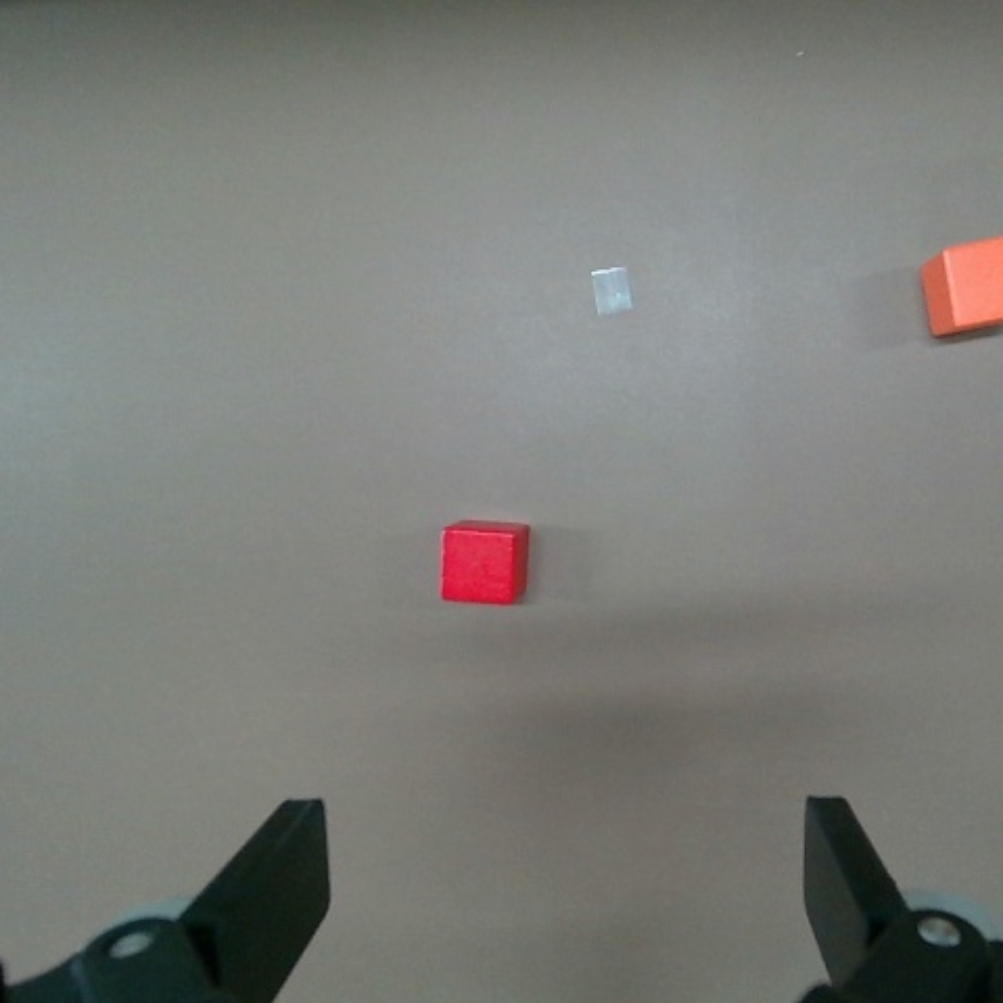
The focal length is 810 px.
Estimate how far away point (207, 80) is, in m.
0.566
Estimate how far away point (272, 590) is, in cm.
59.5
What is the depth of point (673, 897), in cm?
59.5
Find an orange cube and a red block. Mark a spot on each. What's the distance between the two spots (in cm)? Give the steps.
Orange cube: at (976, 285), depth ≈ 50.7 cm
Red block: at (483, 561), depth ≈ 53.0 cm
Difference across the image ≈ 35.9 cm
Depth difference = 53.0 − 50.7 = 2.3 cm
Total distance = √(difference across the image² + depth difference²) = √(35.9² + 2.3²) = 36.0 cm
